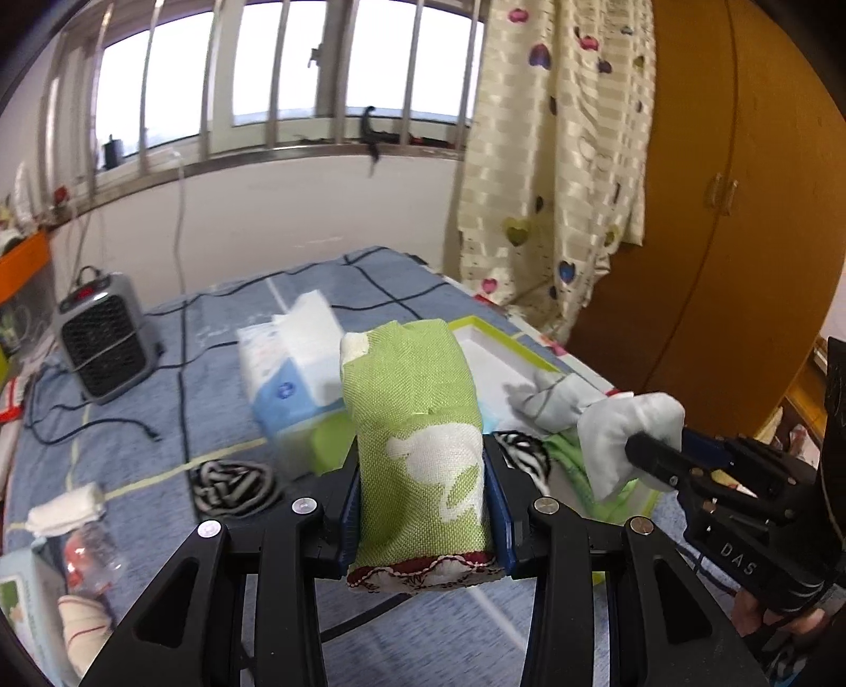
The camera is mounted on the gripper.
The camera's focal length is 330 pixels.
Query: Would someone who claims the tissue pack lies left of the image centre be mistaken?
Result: no
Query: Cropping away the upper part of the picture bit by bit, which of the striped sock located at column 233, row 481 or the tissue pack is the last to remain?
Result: the striped sock
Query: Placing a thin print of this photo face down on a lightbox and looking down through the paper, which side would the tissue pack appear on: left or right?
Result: right
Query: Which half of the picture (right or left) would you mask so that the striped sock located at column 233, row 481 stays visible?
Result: right
